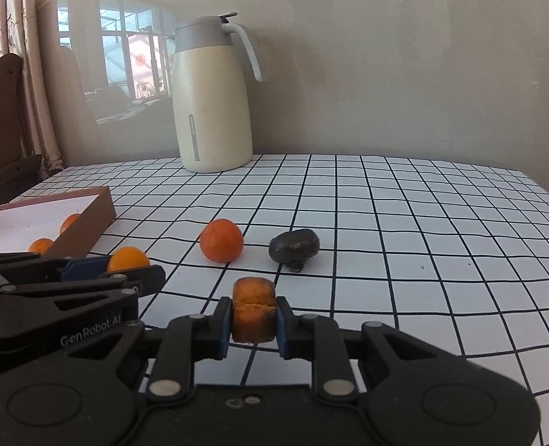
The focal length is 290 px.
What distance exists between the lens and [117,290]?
115mm

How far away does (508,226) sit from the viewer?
286mm

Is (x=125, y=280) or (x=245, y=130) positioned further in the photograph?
(x=245, y=130)

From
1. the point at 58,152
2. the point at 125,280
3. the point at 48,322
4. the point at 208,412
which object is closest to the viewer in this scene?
the point at 208,412

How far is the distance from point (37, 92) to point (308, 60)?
736 mm

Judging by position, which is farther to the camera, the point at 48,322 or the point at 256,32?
the point at 256,32

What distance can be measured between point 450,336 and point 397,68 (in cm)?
48.4

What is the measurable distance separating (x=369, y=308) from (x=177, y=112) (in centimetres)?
42.9

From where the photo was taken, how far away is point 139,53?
538mm

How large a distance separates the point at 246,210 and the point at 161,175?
241 mm

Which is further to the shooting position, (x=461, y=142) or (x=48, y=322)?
(x=461, y=142)

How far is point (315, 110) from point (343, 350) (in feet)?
1.740

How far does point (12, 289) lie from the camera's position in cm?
8.8

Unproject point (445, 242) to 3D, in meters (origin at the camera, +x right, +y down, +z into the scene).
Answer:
(0.178, 0.019, 0.269)

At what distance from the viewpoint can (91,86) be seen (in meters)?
0.593

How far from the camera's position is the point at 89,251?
0.290 meters

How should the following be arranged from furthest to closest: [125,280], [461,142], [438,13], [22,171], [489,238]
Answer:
[22,171]
[461,142]
[438,13]
[489,238]
[125,280]

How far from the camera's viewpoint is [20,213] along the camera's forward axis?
0.344m

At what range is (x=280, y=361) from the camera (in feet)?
0.548

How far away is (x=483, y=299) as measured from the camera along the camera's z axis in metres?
0.193

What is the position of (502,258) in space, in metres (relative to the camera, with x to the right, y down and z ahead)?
(0.233, 0.033, 0.234)

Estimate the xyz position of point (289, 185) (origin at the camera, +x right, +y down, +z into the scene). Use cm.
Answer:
(2.2, -5.3, 42.1)

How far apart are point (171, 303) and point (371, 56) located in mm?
519
